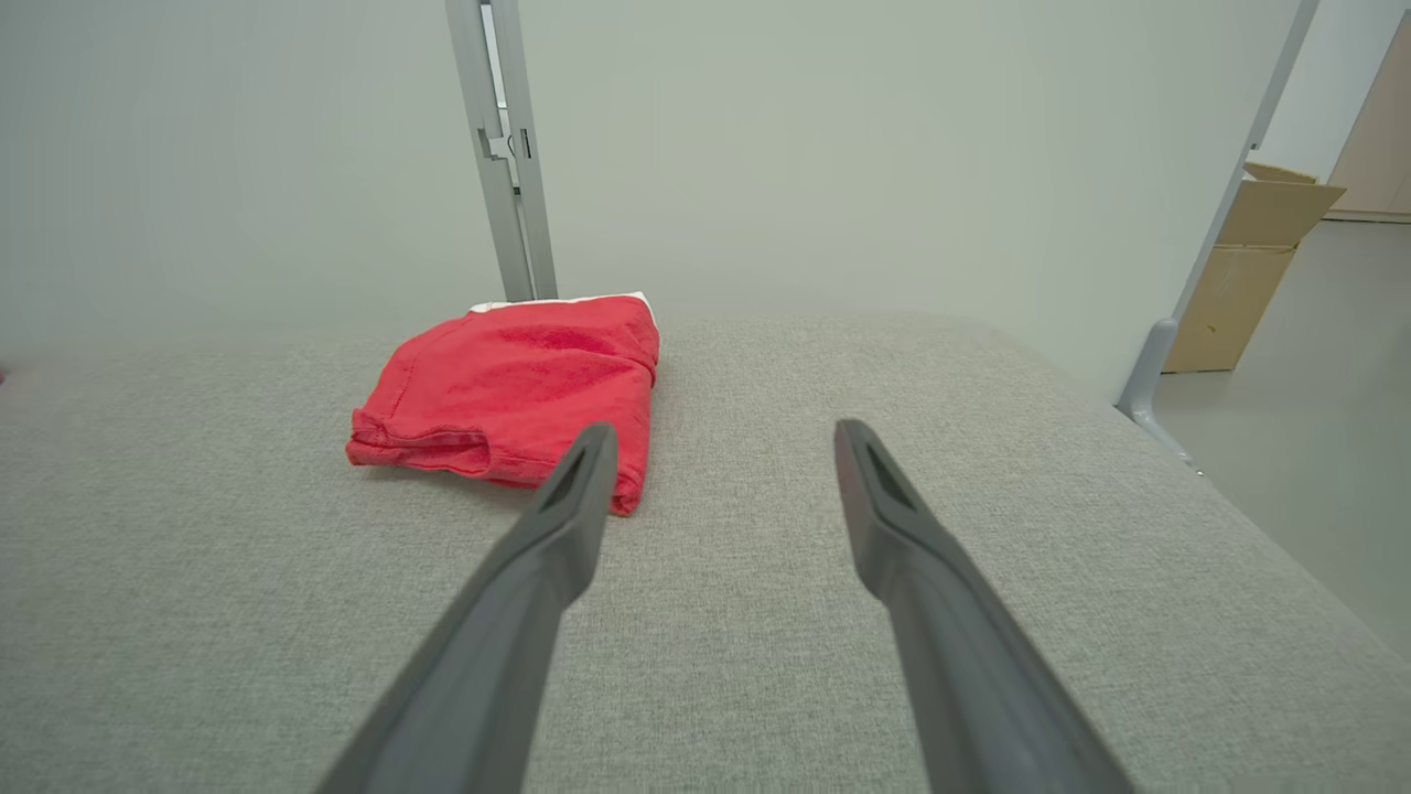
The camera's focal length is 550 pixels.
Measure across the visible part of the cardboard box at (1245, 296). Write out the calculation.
Real span ≈ 46.2 cm
Edges: (1215, 369), (1297, 173)
Span in pixels = √((1297 - 1215)² + (369 - 173)²) = 212 px
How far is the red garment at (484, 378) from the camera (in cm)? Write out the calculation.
Real span ≈ 15.2 cm
Edges: (390, 361), (649, 410)
Span in pixels = √((649 - 390)² + (410 - 361)²) = 264 px
Distance from the camera = focal length × real span / span in pixels = 550 × 15.2 / 264 = 31.7 cm
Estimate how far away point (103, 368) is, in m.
0.410
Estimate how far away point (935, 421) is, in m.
0.352
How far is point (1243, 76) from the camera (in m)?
0.659
